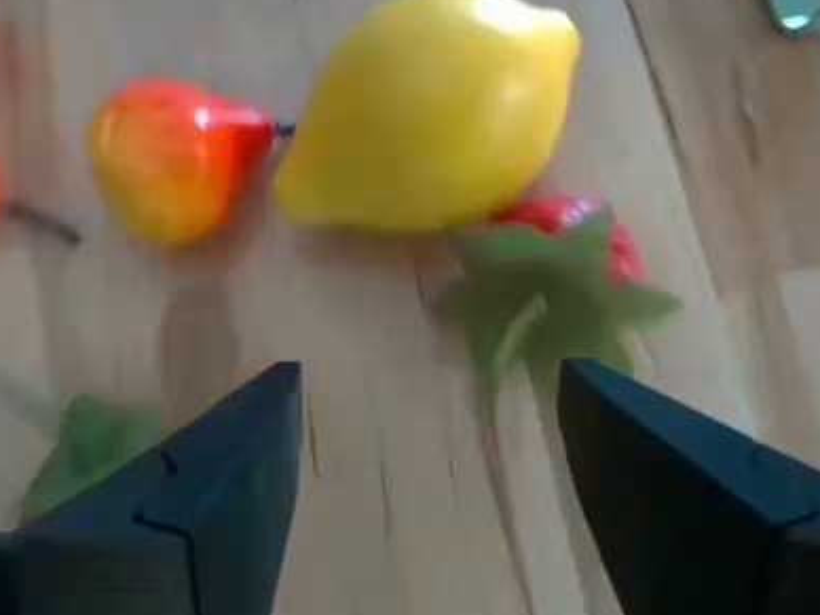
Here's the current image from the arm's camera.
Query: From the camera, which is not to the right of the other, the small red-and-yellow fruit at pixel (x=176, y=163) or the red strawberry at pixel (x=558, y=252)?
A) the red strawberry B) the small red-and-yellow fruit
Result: B)
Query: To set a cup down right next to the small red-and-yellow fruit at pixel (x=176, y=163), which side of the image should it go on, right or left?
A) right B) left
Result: B)
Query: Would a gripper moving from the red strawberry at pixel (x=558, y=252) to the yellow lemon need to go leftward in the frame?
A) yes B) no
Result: A)
